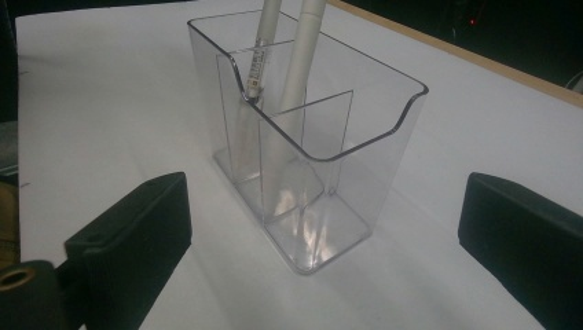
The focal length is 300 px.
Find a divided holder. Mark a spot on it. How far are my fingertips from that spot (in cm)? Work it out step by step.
Where the fingertips would meet: at (314, 182), depth ~ 11.2 cm
Divided holder: at (307, 157), depth ~ 10.9 cm
Forward = object depth - fingertip depth = 10.9 - 11.2 = -0.3 cm
Right of the fingertips ~ -0.3 cm
Down from the fingertips ~ -0.9 cm
Total distance = sqrt(forward**2 + right**2 + down**2) = sqrt((-0.3)**2 + (-0.3)**2 + (-0.9)**2) = 1.0 cm
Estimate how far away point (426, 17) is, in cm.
174.4
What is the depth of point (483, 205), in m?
0.076
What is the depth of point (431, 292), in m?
0.165
